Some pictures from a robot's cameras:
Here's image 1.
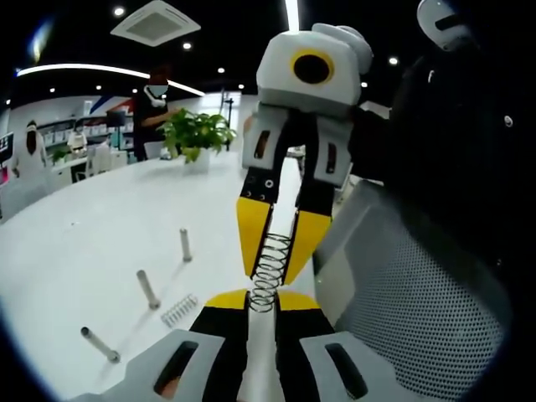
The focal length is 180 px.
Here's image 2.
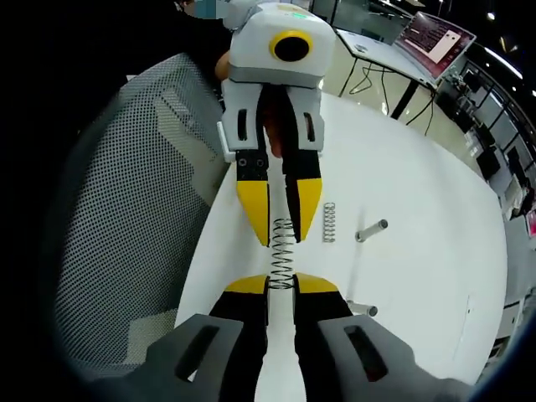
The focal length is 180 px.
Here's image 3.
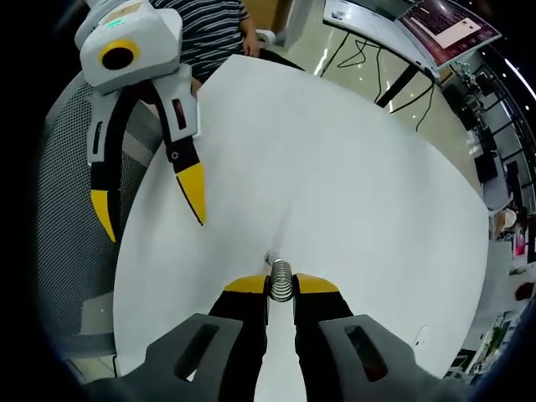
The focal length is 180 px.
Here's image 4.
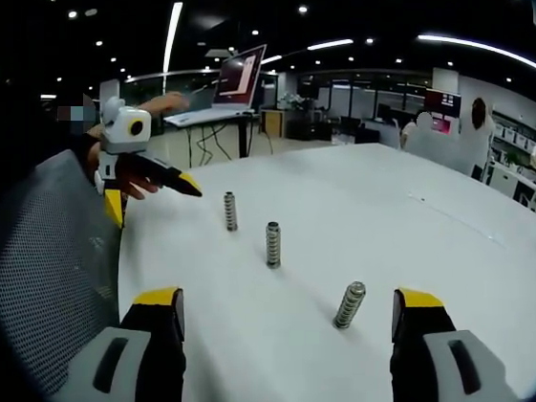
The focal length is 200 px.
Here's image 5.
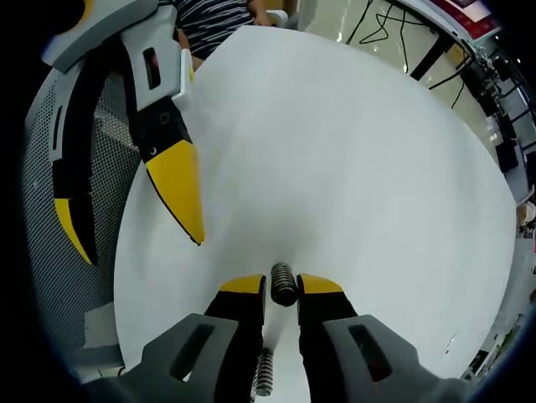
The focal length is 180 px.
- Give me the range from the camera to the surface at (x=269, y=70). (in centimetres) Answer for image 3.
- 28.1 cm
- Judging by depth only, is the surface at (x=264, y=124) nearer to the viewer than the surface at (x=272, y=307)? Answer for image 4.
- No
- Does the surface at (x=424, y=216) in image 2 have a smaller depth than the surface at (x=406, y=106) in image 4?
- Yes
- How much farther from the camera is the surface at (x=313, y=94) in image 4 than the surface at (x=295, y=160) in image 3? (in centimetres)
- 470.5 cm
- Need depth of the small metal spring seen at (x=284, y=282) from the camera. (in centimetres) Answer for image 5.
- 10.1 cm
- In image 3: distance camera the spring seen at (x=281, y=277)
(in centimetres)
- 11.0 cm
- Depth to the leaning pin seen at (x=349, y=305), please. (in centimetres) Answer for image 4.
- 13.8 cm
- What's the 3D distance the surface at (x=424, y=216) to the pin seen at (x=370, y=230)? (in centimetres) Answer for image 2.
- 17.6 cm
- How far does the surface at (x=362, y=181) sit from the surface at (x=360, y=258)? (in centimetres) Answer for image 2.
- 12.4 cm
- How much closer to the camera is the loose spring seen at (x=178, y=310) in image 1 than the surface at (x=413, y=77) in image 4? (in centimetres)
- 315.3 cm
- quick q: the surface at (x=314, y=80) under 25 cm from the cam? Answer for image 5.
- Yes
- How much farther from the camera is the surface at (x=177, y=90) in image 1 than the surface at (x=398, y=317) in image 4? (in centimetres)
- 392.9 cm
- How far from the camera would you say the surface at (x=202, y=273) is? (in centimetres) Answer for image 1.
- 23.8 cm
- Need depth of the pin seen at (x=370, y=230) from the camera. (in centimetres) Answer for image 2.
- 19.0 cm
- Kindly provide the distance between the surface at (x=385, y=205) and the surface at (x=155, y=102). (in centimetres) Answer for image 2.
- 35.0 cm
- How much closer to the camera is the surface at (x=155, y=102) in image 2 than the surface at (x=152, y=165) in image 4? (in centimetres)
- 11.8 cm
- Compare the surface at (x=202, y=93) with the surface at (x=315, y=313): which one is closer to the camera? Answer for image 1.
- The surface at (x=315, y=313)
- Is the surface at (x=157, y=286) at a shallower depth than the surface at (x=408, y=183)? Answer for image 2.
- Yes
